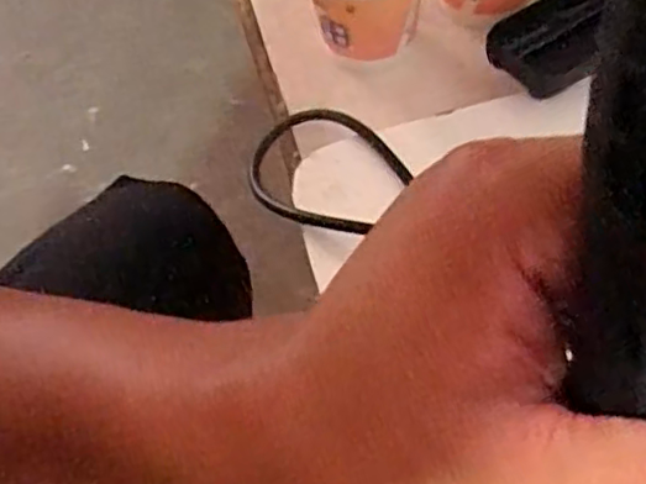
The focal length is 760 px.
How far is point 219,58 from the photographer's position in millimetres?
1324

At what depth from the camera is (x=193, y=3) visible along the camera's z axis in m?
1.49

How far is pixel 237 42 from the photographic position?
138.3cm

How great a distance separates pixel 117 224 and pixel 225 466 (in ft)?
1.02

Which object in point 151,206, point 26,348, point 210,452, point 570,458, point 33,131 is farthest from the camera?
point 33,131

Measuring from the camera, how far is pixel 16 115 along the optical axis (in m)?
1.32

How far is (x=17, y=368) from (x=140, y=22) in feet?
4.31

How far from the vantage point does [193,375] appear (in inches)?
7.83

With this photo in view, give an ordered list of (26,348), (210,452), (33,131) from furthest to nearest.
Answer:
1. (33,131)
2. (26,348)
3. (210,452)

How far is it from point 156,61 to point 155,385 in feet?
4.09

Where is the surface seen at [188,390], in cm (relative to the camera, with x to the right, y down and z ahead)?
(-3.3, 3.7, 19.6)

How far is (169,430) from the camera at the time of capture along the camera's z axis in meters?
0.19

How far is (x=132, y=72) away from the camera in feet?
4.44

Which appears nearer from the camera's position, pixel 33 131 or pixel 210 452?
pixel 210 452

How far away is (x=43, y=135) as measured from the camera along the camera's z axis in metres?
1.30

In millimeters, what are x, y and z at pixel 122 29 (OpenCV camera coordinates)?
(-380, -407, 1439)

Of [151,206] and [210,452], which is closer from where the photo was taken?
[210,452]

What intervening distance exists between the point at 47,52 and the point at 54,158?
0.24 m

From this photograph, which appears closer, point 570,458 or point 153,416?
point 570,458

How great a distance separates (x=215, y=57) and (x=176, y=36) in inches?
5.32

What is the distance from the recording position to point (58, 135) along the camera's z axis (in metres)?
1.30

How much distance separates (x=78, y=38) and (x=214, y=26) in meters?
0.25

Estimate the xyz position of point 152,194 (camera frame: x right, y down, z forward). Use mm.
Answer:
(-103, -30, 466)
